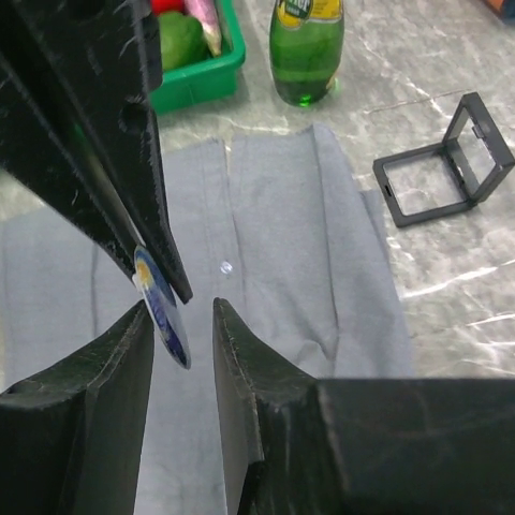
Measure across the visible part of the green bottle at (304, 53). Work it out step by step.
Real size ≈ 6.4 cm
Edge pixels: (270, 53), (340, 53)
Size in the image = 340 - 270 = 70 px
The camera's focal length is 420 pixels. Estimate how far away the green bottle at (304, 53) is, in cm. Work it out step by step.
Distance from the camera = focal length · real size / size in the image = 420 · 6.4 / 70 = 38.4 cm
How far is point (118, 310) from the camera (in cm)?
40.3
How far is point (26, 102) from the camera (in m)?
0.092
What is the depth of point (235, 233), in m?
0.407
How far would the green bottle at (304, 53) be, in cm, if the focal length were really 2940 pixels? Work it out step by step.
Distance from the camera = focal length · real size / size in the image = 2940 · 6.4 / 70 = 268.8 cm
